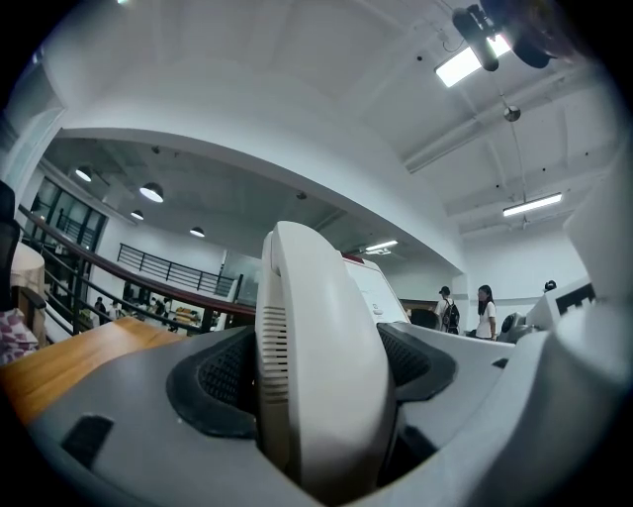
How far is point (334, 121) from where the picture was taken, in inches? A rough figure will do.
64 inches or so.

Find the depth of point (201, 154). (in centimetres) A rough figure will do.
The depth is 105 centimetres.

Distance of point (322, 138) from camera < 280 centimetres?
Yes

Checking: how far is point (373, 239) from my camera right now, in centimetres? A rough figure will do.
I'd estimate 525 centimetres.

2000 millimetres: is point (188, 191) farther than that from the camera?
Yes

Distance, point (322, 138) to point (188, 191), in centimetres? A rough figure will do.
roughly 514 centimetres

